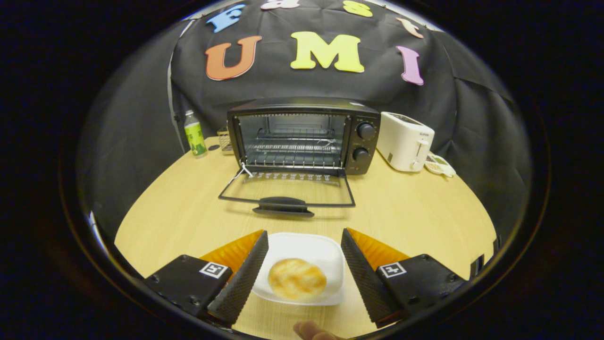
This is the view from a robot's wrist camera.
How far away from the viewer does the spot at pixel 230,173 sit?

40.3 cm

When you look at this picture and think about how far things are from the camera, which would you say is nearer, the spot at pixel 267,82 or the wooden table at 415,212?

the wooden table at 415,212

What is the true 3D distance from the wooden table at 415,212 to the spot at pixel 337,163?

23.4 cm

Please compute the straight-line distance between the spot at pixel 230,173 and the spot at pixel 361,264.

41.3 cm

Estimate depth: the spot at pixel 337,163.

37.1 cm

Depth check: which is nearer the camera, the spot at pixel 322,233 or the spot at pixel 361,264?

the spot at pixel 361,264

Camera-to-spot at pixel 278,73 range?

53.2 cm

Depth estimate for the spot at pixel 288,71, please.

52.8 cm

